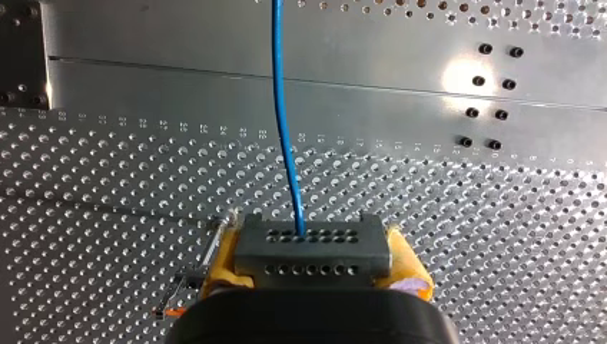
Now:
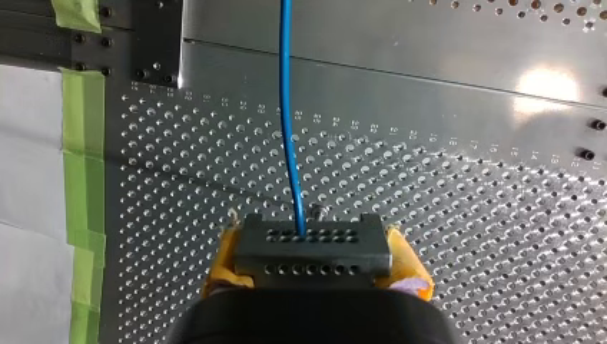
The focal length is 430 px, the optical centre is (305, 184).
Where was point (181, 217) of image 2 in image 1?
[72, 245]
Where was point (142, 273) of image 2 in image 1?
[39, 308]
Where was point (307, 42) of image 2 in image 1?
[181, 52]
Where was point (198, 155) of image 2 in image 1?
[81, 178]
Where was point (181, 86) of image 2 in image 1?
[52, 107]
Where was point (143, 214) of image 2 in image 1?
[31, 246]
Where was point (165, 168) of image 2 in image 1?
[47, 195]
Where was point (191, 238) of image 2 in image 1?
[86, 267]
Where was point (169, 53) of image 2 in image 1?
[35, 74]
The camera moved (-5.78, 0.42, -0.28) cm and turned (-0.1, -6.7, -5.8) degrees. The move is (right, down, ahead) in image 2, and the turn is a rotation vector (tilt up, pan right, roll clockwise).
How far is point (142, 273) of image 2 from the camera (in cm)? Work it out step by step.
Match in image 1: (39, 308)
Lens distortion: small
Without the rotation = (39, 308) rotated by (0.1, 6.7, 5.8) degrees = (94, 276)
Shift in x = 94 - 142 = -48 px
Pixels from centre = 94 - 305 = -211 px
Depth = (focal length · move right - pixels from centre · move ahead) / shift = (430 · (-5.78) - (-211) · (-0.28)) / (-48) = (-2485.4 - 59.08) / (-48) = -2544.48 / (-48) = 53.0 cm
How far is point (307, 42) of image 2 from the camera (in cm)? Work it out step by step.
Match in image 1: (181, 52)
Lens distortion: small
Without the rotation = (181, 52) rotated by (0.1, 6.7, 5.8) degrees = (247, 45)
Shift in x = 247 - 307 = -60 px
Pixels from centre = 247 - 305 = -58 px
Depth = (focal length · move right - pixels from centre · move ahead) / shift = (430 · (-5.78) - (-58) · (-0.28)) / (-60) = (-2485.4 - 16.24) / (-60) = -2501.64 / (-60) = 41.7 cm
